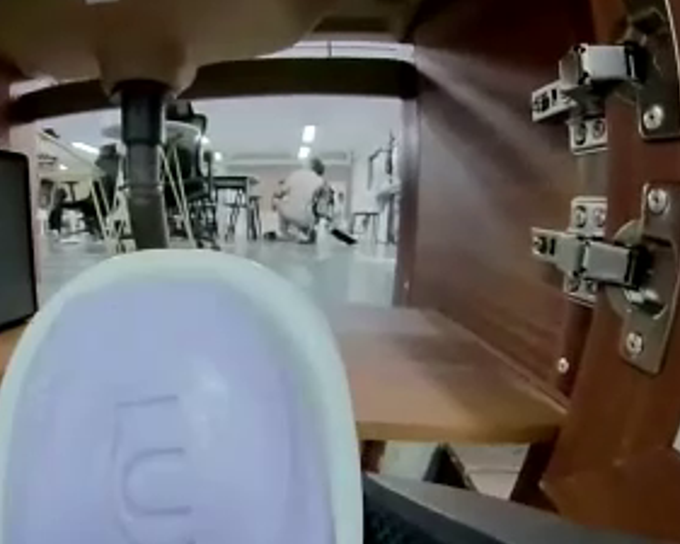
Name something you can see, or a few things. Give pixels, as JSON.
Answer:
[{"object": "white LUX bottle", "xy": [163, 506]}]

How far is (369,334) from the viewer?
30.6 cm

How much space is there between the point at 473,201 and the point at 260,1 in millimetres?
234

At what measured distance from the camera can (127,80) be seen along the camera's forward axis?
0.250 m

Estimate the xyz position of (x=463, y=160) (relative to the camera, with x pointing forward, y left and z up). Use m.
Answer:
(0.349, -0.114, 0.097)

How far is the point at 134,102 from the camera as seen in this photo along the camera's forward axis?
0.851 ft

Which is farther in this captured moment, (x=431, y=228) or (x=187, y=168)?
(x=187, y=168)

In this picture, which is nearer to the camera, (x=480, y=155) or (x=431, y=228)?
(x=480, y=155)

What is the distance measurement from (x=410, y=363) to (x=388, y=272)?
1729mm

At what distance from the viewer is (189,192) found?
6.588ft

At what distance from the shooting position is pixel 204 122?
7.853 ft

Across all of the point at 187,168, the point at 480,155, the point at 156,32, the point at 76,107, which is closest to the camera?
the point at 156,32

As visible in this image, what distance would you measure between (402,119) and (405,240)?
6.09 inches

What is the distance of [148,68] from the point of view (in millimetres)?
252

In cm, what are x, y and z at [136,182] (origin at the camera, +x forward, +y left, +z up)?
(27.5, 16.6, 8.1)

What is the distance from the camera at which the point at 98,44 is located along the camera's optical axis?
0.774 feet

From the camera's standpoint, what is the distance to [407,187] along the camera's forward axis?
487 mm

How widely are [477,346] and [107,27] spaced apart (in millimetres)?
381
